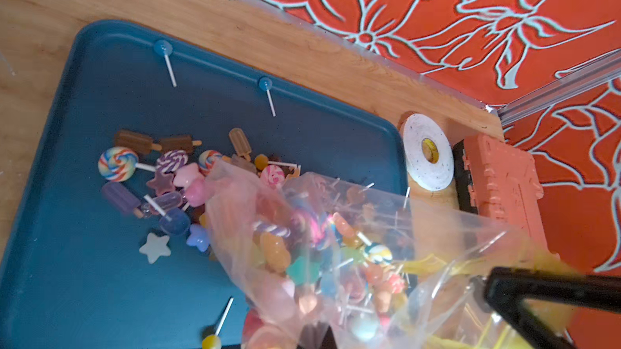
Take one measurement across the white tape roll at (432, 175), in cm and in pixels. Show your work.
Real span ≈ 12.2 cm
Opposite edges: (422, 114), (434, 190)
Span in the image = √((434 − 422)² + (190 − 114)²) = 77 px
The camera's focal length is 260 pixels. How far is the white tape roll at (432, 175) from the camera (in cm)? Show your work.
Depth = focal length × real span ÷ span in the image = 260 × 12.2 ÷ 77 = 41.2 cm
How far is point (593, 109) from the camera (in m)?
0.541
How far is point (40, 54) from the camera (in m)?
0.212
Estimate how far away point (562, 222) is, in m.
0.568
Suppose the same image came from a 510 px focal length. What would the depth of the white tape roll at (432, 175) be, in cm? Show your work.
Depth = focal length × real span ÷ span in the image = 510 × 12.2 ÷ 77 = 80.8 cm
